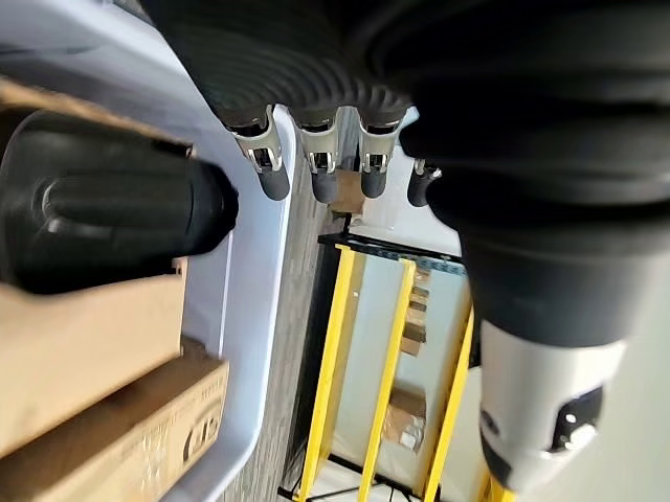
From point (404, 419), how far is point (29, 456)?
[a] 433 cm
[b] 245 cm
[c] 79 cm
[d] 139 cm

[d]

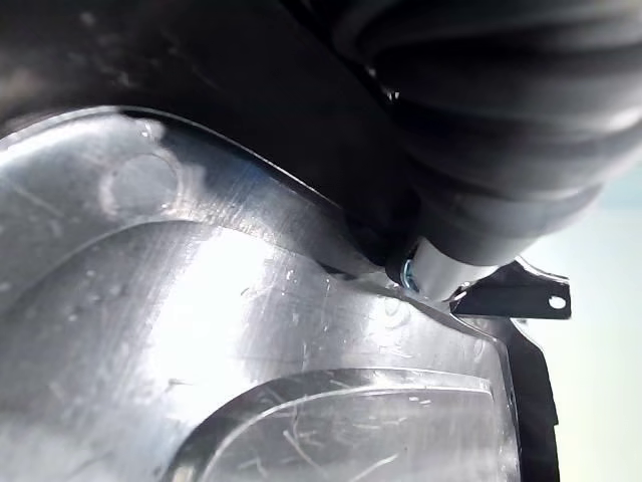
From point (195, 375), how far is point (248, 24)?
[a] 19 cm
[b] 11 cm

[b]

